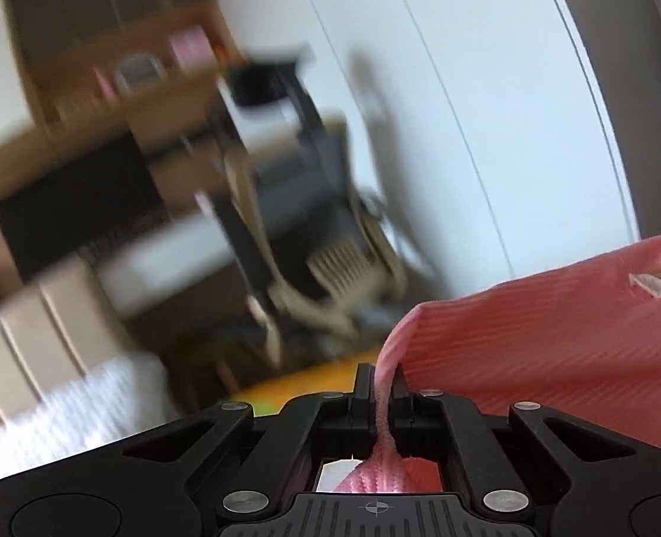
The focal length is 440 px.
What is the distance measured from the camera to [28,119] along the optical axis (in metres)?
1.166

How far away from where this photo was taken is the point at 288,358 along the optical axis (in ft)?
3.690

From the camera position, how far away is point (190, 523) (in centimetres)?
5.5

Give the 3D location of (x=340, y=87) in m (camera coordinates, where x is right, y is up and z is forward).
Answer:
(0.022, 0.566, 1.305)

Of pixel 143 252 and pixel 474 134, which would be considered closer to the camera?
pixel 474 134

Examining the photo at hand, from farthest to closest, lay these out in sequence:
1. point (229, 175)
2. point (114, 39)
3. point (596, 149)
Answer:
point (114, 39) → point (229, 175) → point (596, 149)

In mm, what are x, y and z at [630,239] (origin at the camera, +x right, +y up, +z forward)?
(595, 58, 735)

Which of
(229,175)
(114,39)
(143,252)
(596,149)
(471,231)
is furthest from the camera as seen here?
(114,39)

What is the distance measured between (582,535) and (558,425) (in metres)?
0.037

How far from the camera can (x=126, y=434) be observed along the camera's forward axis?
713 millimetres

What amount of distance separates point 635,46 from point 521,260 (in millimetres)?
607

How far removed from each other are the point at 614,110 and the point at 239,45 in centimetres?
157.6

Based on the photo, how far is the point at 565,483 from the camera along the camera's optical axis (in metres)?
0.060

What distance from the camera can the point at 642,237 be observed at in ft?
2.350

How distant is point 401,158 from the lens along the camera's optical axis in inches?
48.92

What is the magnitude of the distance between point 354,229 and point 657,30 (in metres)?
1.037

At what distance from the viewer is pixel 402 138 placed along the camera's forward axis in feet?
3.897

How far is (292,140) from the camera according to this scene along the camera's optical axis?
1019 millimetres

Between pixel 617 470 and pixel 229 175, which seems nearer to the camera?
pixel 617 470

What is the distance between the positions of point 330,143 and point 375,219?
1.004 ft

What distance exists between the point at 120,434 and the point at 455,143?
988 millimetres

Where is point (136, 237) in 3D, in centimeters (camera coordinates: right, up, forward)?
(-78.4, 12.2, 165.1)
